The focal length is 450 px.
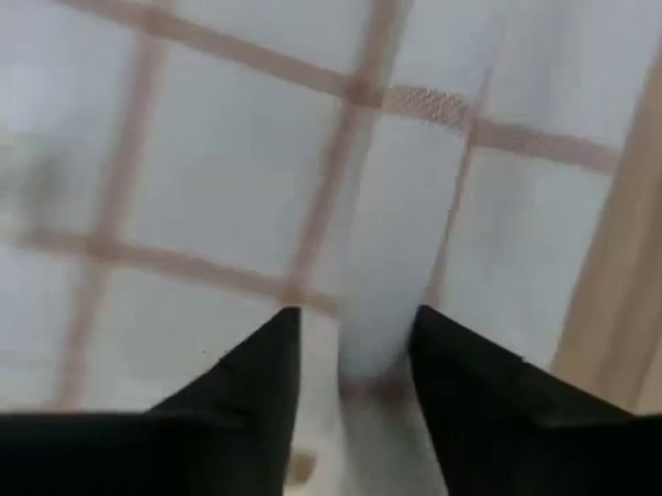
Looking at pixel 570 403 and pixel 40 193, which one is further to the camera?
pixel 40 193

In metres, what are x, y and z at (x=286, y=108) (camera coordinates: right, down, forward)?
(-0.014, -0.045, 0.143)

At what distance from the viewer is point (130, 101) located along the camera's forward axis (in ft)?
0.458

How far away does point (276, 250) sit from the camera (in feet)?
0.493

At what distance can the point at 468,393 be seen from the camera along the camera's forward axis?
0.075m

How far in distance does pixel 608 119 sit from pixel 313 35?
10.1 cm

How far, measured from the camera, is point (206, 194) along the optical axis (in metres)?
0.147

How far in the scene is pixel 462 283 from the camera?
153 mm

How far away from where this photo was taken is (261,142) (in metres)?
0.145

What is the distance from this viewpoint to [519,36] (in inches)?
5.53

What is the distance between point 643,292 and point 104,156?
0.194 m

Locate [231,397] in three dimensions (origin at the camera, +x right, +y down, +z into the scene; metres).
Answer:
(-0.014, 0.021, 0.061)

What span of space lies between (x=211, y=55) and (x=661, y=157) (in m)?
0.155

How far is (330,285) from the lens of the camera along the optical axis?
0.494ft

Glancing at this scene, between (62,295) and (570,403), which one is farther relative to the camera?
(62,295)

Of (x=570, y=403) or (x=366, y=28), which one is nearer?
(x=570, y=403)

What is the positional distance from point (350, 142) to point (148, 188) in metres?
0.068

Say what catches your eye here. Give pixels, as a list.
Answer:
- raised pucker (386, 262)
